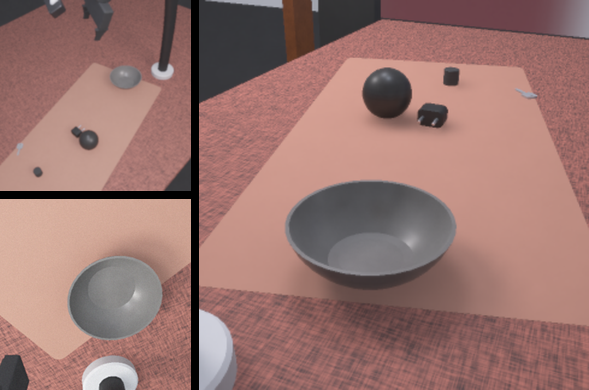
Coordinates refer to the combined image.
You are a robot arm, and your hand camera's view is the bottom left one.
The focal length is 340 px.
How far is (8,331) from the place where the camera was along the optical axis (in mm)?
501

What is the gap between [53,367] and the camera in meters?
0.542

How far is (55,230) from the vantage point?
0.437 metres

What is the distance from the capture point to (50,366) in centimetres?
54.1

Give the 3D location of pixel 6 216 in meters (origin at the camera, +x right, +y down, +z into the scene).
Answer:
(-0.108, -0.095, 0.422)

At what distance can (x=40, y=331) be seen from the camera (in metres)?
0.507

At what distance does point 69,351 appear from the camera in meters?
0.531

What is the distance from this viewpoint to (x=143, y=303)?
1.591 feet

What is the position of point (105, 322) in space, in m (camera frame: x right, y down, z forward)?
(0.014, 0.041, 0.492)

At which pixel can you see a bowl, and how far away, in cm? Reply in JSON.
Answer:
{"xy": [114, 297], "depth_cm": 49.0}

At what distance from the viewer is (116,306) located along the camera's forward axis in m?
0.497
